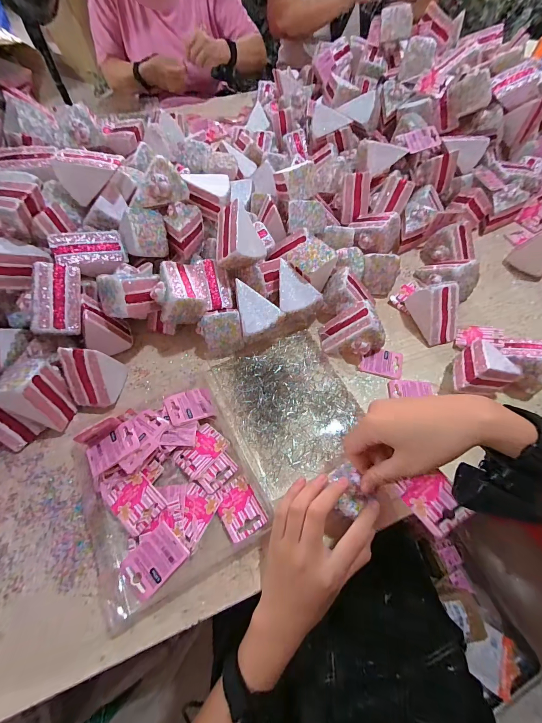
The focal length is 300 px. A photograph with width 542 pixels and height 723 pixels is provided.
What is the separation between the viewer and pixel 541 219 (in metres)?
0.587

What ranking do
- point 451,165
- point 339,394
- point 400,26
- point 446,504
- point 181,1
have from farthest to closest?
point 181,1
point 400,26
point 451,165
point 339,394
point 446,504

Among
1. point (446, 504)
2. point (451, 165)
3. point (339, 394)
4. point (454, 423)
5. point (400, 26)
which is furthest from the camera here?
point (400, 26)

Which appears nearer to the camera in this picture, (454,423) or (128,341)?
(454,423)

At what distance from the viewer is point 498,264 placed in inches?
21.44

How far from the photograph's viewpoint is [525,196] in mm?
562

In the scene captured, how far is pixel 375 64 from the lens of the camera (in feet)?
2.195

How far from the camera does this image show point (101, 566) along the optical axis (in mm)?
320

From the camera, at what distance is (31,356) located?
38.5 cm

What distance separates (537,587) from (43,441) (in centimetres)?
130.3

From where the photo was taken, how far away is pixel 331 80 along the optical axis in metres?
0.671

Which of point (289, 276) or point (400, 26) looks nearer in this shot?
point (289, 276)

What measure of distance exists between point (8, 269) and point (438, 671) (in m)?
0.706

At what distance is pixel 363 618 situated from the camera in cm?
39.0

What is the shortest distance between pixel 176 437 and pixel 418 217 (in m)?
0.533

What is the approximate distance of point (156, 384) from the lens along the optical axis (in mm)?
430

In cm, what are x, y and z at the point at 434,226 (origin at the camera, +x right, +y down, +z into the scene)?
(29.2, -24.1, 53.9)

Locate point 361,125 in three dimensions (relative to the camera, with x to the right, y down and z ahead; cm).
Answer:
(18.7, -49.1, 62.9)

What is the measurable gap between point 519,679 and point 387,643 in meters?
0.762

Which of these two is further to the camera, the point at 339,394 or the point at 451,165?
the point at 451,165

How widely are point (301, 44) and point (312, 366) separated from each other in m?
1.227

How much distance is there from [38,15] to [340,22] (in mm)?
1413

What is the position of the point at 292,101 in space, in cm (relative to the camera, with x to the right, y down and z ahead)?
(4.9, -58.7, 68.4)
